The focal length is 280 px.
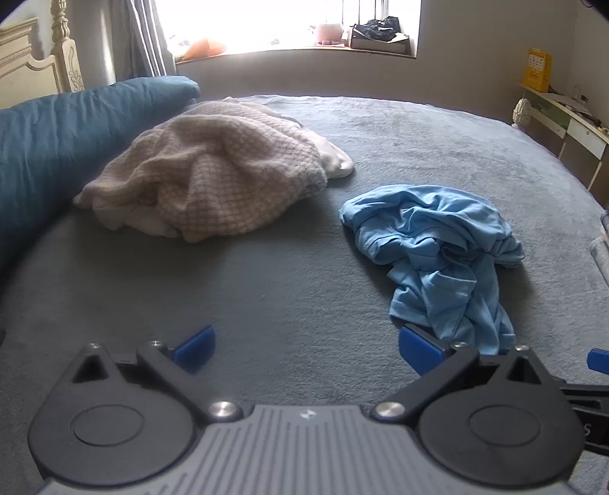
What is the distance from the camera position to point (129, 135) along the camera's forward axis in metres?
0.572

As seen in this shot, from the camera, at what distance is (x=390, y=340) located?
0.874 feet

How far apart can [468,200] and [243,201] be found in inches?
12.47

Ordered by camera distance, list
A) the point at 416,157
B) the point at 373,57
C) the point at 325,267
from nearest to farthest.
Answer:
the point at 325,267 → the point at 416,157 → the point at 373,57

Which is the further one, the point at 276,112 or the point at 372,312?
the point at 276,112

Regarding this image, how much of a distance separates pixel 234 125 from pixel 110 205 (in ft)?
0.799

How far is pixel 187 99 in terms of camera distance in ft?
2.522

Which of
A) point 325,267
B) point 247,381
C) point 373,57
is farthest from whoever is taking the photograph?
point 373,57

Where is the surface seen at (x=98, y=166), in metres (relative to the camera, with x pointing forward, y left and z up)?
(0.500, 0.494, 0.214)

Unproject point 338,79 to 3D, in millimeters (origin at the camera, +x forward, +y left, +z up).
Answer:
(1339, -182, 995)

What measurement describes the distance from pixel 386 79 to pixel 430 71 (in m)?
0.270

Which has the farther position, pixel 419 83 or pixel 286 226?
pixel 419 83

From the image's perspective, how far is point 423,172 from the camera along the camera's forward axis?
492 millimetres

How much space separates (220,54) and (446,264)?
1741mm

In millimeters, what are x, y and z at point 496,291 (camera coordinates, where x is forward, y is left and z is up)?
(252, -208, -39)

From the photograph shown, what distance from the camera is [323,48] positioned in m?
1.228

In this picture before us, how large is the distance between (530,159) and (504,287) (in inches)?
22.90

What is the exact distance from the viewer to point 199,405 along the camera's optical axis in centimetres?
6.1

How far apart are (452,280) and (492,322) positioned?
0.211 feet

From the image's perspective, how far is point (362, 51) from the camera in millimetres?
1211

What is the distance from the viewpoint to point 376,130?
0.636 metres

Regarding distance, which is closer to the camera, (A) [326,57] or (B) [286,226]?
(B) [286,226]

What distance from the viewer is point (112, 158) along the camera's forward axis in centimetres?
53.9
